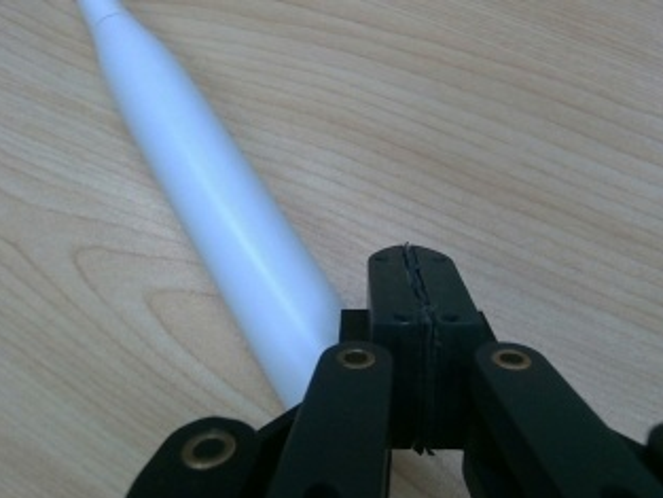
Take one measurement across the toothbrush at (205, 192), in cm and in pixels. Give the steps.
True size: about 2.5 cm
Edge pixels: (173, 210), (249, 168)
Size in the image = sqrt((249 - 173)^2 + (210 - 168)^2) = 87 px
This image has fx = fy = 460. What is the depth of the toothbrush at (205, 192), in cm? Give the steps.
Depth = focal length * true size / size in the image = 460 * 2.5 / 87 = 13.2 cm
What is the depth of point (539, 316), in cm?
12.8
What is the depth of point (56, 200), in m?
0.144
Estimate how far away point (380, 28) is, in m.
0.169
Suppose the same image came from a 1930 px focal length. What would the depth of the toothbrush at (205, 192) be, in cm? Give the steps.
Depth = focal length * true size / size in the image = 1930 * 2.5 / 87 = 55.5 cm
